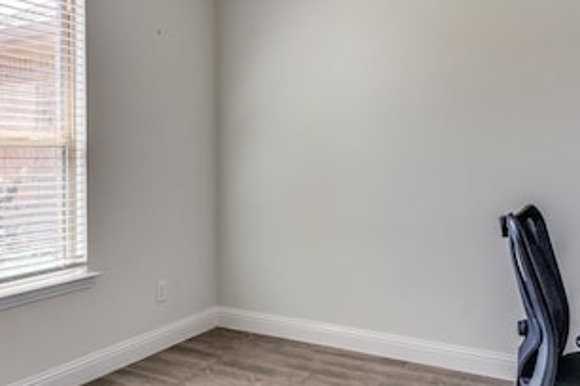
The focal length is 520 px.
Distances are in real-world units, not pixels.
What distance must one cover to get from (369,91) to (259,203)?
1.10m

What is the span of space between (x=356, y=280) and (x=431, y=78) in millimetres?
1335

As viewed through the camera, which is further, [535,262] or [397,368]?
[397,368]

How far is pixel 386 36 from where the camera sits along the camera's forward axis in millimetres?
3132

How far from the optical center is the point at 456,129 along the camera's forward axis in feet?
9.72

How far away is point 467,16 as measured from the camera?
2.88m

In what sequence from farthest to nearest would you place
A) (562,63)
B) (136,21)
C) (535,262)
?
(136,21) > (562,63) > (535,262)

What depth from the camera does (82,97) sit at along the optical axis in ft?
9.44

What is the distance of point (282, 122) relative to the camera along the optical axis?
3553 millimetres

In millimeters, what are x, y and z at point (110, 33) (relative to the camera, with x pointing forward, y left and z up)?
(2987, 1022, 921)

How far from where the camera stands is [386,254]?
10.6ft

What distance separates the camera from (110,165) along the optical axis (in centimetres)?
305

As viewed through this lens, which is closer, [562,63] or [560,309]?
[560,309]

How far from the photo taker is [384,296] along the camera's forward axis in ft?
10.7

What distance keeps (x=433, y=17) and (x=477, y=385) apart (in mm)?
2060

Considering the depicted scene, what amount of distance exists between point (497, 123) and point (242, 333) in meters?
2.19

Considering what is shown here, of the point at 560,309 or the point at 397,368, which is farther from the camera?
the point at 397,368

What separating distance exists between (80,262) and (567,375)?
2395 millimetres

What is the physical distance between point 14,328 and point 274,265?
5.28ft

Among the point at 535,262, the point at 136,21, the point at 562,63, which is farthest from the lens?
the point at 136,21

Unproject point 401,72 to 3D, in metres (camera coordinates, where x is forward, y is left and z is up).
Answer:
(3.10, -0.68, 0.73)

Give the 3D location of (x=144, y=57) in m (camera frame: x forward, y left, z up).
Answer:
(3.21, 0.89, 0.84)

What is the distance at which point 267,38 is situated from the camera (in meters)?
3.58
